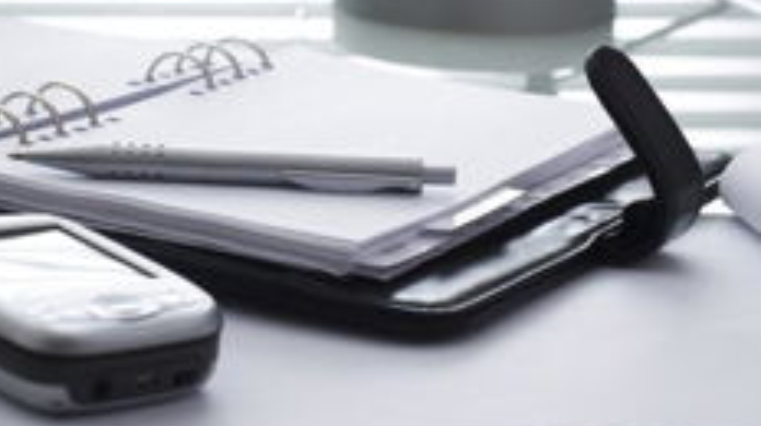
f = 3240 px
In the real world, how wide is the pen at (244, 168)? -> Around 0.4 in.
How far apart are the notepad at (319, 126) and the mobile phone at (50, 309) in real space, point to point? -> Around 8.4 in.
Give me the longest visible dimension of the pen at (244, 168). -> Around 5.5 in.
Which sits in front relative to the camera, the mobile phone at (50, 309) or the notepad at (319, 126)? -> The mobile phone.
